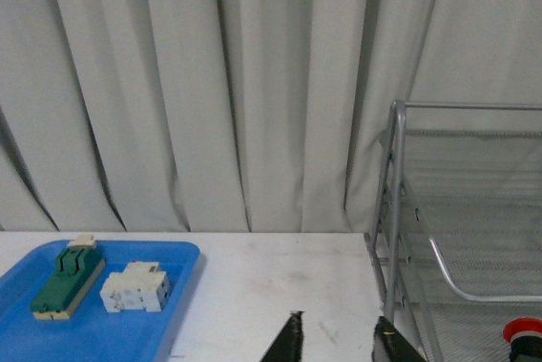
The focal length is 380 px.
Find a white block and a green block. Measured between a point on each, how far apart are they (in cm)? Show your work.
White block: at (133, 287), depth ≈ 49.4 cm
Green block: at (66, 283), depth ≈ 51.3 cm
Offset in the image plane ≈ 10.0 cm
Depth offset = 51.3 − 49.4 = 1.9 cm
Distance = √(offset in the image plane² + depth offset²) = √(10.0² + 1.9²) = 10.2 cm
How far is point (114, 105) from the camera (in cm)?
53.6
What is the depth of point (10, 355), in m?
0.451
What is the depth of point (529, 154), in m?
0.563
